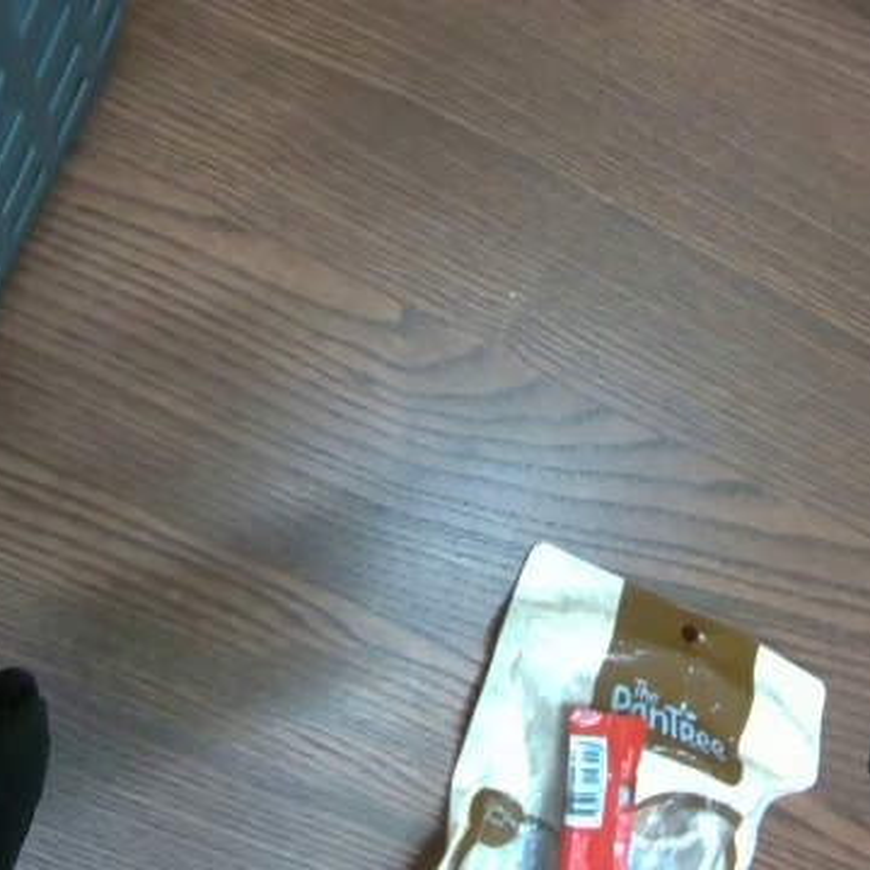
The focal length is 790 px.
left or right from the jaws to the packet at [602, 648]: right
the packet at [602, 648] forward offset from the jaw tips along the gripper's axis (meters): 0.182
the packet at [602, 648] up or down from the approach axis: down
